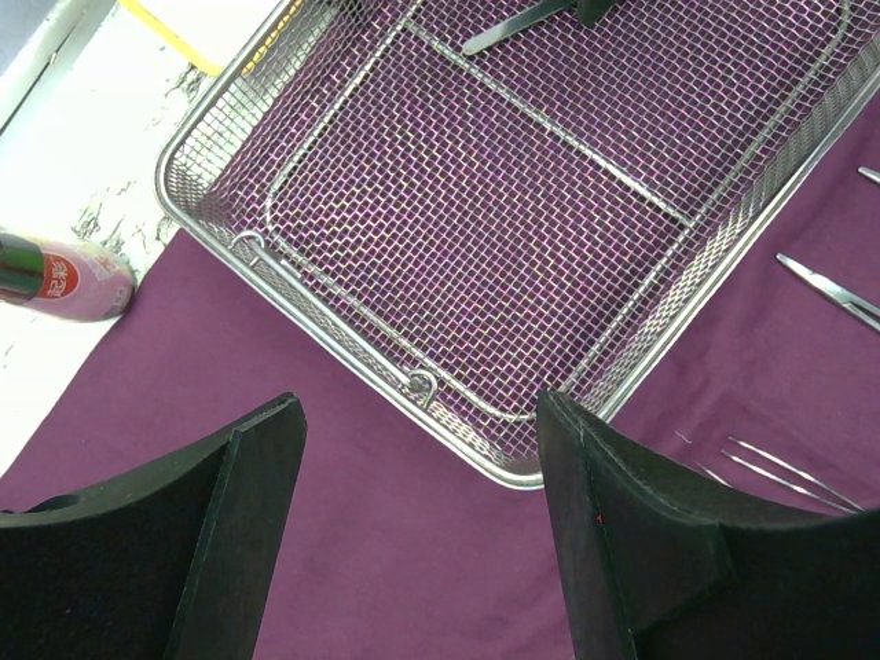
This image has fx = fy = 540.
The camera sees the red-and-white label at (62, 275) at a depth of 0.283 metres.
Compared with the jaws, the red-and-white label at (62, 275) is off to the left.
